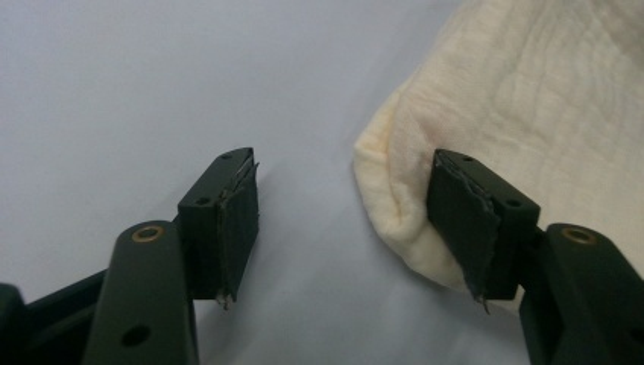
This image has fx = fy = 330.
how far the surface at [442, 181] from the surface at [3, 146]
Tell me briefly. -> Just about 142 mm.
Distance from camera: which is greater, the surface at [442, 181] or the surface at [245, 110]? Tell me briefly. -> I'd go with the surface at [245, 110].
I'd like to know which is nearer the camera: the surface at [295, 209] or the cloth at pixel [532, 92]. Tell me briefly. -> The surface at [295, 209] is closer.
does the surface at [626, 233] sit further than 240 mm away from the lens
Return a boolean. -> False
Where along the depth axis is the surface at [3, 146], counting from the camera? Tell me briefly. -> Maybe 110 mm.
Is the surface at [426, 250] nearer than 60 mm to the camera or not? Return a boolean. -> False
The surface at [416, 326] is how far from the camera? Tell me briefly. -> I'd estimate 99 mm.
